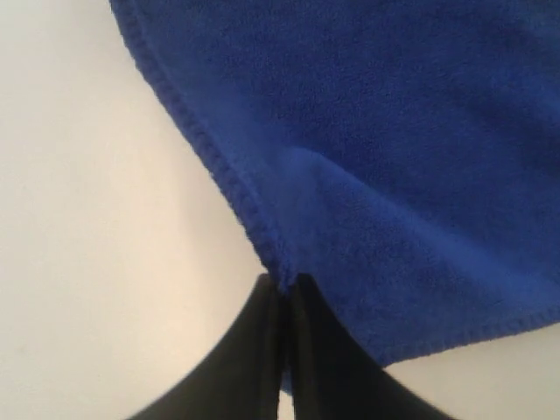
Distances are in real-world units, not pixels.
What distance separates the spot at pixel (73, 146) from the spot at pixel (181, 273)? Round it.
=> About 0.07 meters.
What distance separates the spot at pixel (530, 391) from the spot at pixel (402, 31)? Round it.
=> About 0.15 meters.
What distance separates the spot at pixel (501, 329) from the spot at pixel (416, 138)? Round it.
=> About 0.07 meters.
How far away from the viewer does the spot at pixel (181, 273) sit? Round it.
=> About 0.18 meters.
Which one is farther, camera-wise: the spot at pixel (530, 391) or the spot at pixel (402, 31)?
=> The spot at pixel (530, 391).
Is the separation between the spot at pixel (501, 329) and the camera under 0.1 meters? Yes or no?
=> No.
Determine whether the spot at pixel (73, 146) is located at a distance greater than 0.075 meters from the camera. Yes or no?
=> Yes.
